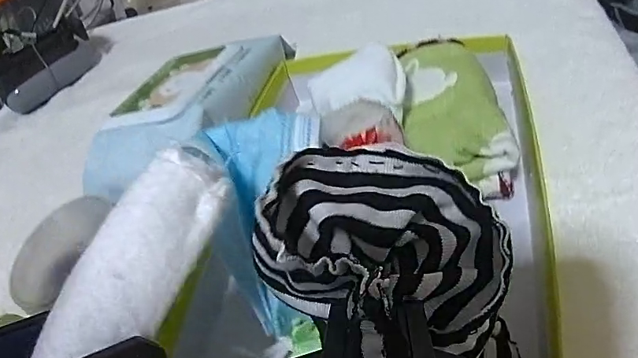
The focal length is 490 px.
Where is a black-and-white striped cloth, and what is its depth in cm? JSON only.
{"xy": [375, 229], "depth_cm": 11.9}
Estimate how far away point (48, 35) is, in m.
0.50
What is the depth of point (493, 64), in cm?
28.7
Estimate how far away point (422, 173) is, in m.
0.12
